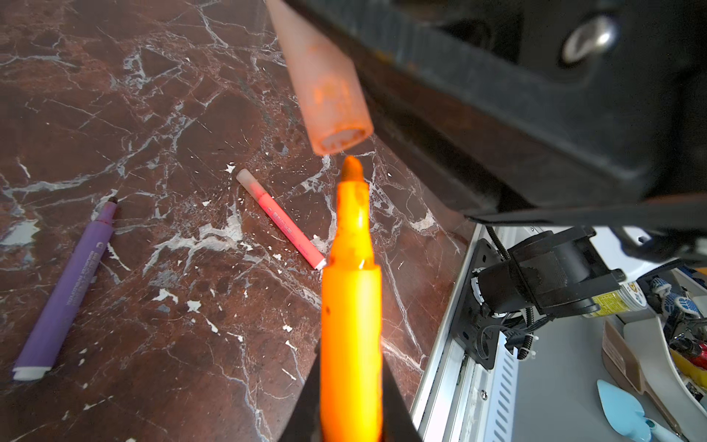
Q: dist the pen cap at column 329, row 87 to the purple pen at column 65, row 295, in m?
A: 0.231 m
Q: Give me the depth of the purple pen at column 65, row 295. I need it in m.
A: 0.167 m
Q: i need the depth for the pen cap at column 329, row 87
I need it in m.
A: 0.056 m
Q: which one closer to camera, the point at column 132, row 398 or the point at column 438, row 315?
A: the point at column 132, row 398
